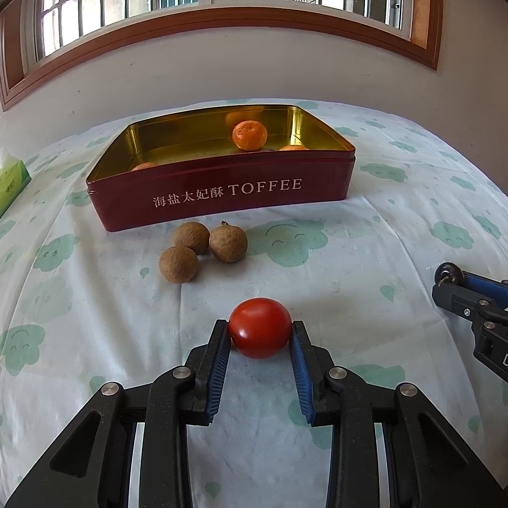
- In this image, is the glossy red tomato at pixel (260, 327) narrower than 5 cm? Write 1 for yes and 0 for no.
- 1
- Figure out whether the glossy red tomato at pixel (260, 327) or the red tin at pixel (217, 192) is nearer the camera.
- the glossy red tomato
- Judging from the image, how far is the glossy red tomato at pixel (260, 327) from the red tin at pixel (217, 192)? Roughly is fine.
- 12 cm
